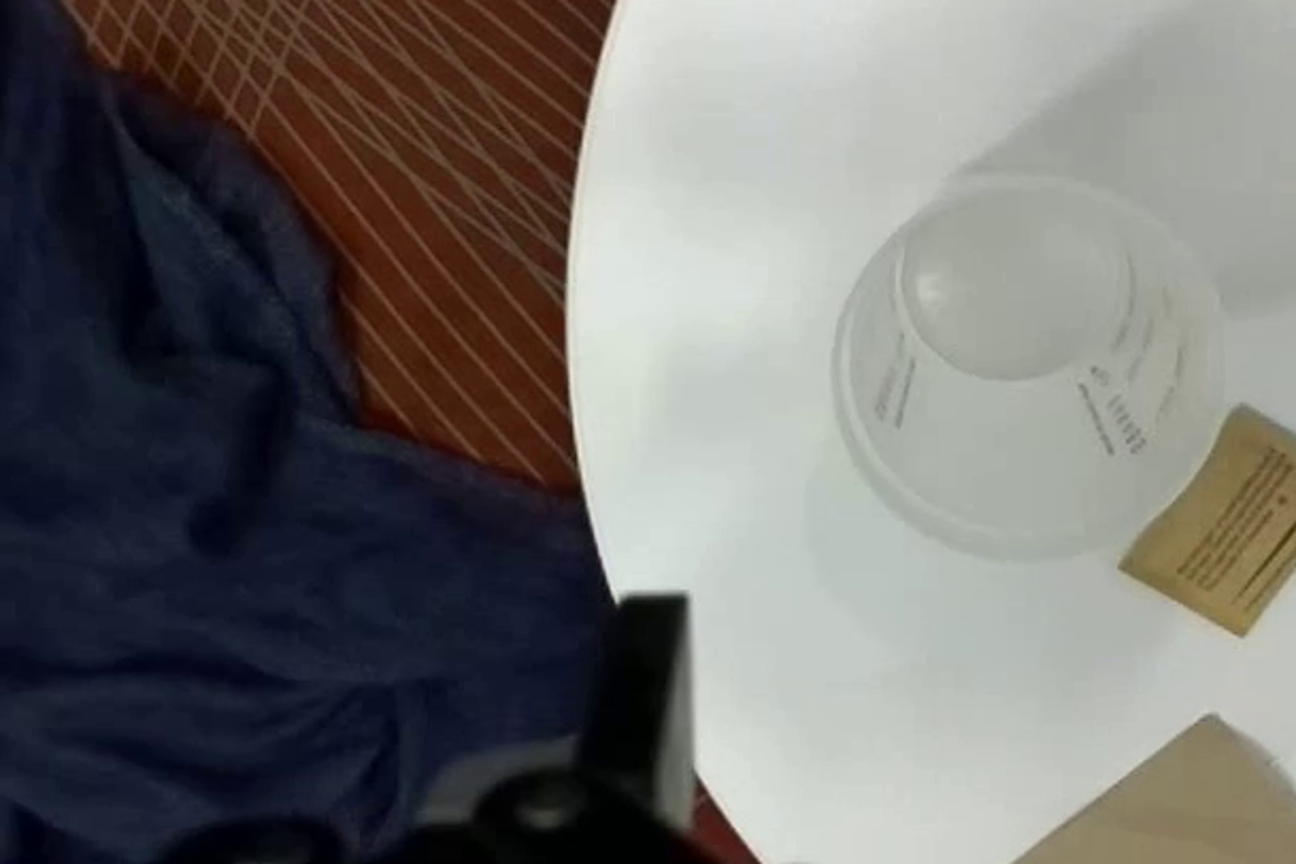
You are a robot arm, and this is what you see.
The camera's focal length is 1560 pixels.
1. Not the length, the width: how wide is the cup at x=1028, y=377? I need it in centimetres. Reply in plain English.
A gripper closing on the cup at x=1028, y=377 needs an opening of about 11.8 centimetres.
